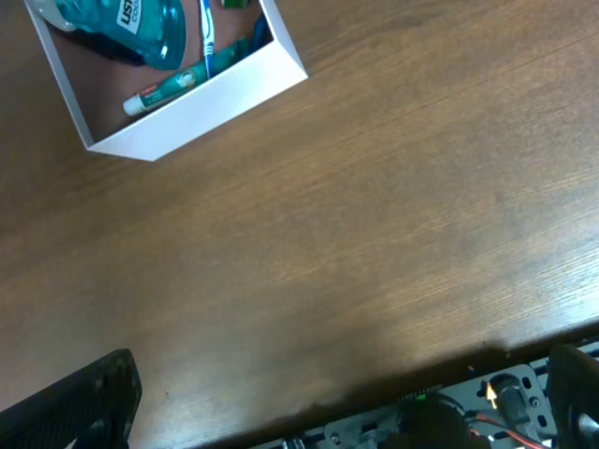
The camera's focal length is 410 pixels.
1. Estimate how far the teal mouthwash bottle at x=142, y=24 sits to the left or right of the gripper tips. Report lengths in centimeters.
Left by 17.1 centimeters
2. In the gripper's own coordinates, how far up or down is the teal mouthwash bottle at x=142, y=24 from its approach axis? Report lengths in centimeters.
Up by 8.4 centimeters
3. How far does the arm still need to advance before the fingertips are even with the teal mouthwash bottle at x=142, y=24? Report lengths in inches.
12.9 inches
